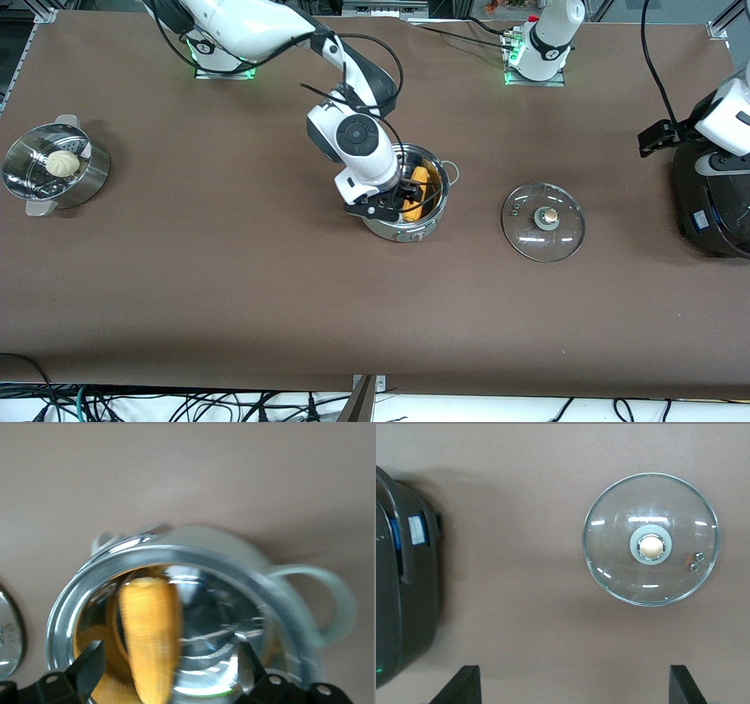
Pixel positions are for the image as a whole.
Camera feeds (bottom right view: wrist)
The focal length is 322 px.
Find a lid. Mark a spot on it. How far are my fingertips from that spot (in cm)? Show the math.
Where the fingertips would meet: pixel (576, 672), depth ≈ 16.4 cm
Lid: pixel (651, 540), depth ≈ 54.2 cm
Forward = object depth - fingertip depth = 54.2 - 16.4 = 37.8 cm
Right of the fingertips ≈ 10.3 cm
Down from the fingertips ≈ -8.2 cm
Total distance = √(forward² + right² + down²) = √(37.8² + 10.3² + (-8.2)²) = 40.0 cm
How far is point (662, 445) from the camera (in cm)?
53.2
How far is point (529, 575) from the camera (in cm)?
60.9
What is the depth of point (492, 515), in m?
0.593
